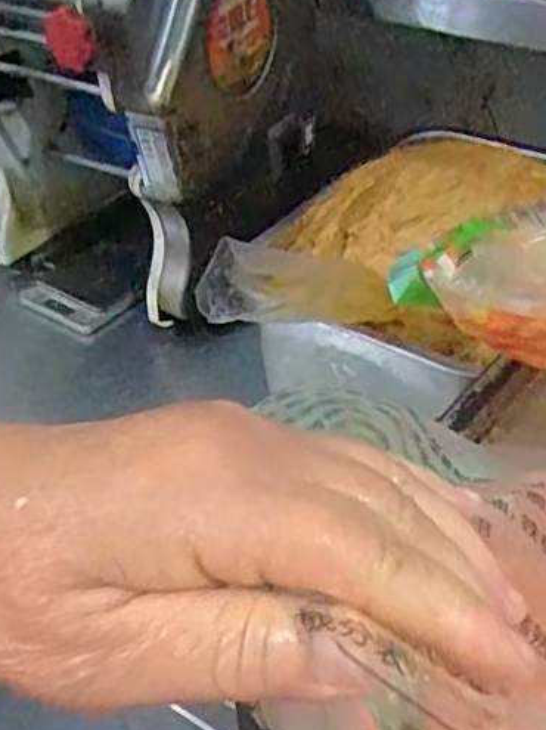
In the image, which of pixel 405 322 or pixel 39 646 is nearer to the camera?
pixel 39 646

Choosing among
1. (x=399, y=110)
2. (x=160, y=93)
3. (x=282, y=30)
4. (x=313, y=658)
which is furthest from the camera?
(x=399, y=110)

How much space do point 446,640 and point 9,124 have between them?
852mm

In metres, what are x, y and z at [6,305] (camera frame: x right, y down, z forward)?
(-0.283, -0.063, 0.923)

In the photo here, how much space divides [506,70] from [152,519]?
3.060 ft

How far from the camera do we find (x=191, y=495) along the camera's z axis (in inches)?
6.42

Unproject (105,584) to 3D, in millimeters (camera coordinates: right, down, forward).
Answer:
(-32, 42, 166)

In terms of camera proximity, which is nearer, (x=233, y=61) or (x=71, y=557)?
(x=71, y=557)

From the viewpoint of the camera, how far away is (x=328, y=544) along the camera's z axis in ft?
0.537

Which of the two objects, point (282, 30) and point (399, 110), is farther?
point (399, 110)

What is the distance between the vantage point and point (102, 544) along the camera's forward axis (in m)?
0.164

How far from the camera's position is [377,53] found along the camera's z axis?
0.868m

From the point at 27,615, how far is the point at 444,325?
1.731 feet

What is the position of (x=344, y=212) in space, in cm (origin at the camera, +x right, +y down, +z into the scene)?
(6.5, -13.7, 76.8)

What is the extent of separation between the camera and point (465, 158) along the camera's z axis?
0.806 metres

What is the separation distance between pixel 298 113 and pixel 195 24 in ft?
0.578

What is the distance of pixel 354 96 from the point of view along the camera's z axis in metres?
0.892

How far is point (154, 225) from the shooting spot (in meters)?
0.808

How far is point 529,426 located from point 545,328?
0.369 ft

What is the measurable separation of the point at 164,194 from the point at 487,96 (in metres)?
0.452

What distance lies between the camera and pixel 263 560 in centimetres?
16.5

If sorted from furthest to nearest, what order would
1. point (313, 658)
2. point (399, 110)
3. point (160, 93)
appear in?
point (399, 110)
point (160, 93)
point (313, 658)

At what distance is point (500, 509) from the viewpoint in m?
0.255
